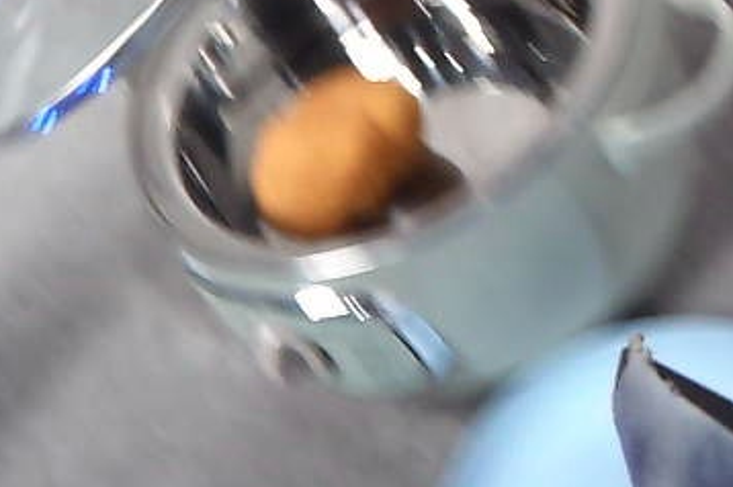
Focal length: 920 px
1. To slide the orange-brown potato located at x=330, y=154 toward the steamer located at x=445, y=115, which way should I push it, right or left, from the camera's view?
Right
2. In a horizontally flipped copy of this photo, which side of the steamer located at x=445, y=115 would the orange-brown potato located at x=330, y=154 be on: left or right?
Right
